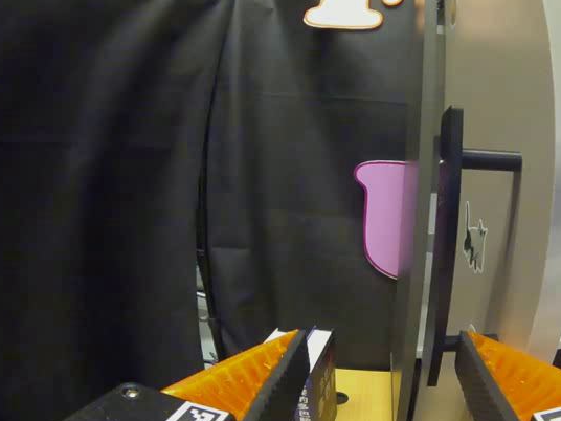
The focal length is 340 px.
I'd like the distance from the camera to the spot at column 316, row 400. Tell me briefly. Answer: Its depth is about 0.428 metres.
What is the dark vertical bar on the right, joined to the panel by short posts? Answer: A door handle
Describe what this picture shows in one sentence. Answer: A gripper with orange fingers is in front of a silvery door with a dark handle, with black curtain-like sheets behind it and a pink cutout shape partly hidden by the door.
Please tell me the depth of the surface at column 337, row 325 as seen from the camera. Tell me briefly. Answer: 0.732 metres from the camera.
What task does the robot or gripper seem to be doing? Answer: Reaching toward a door, perhaps to open or close it
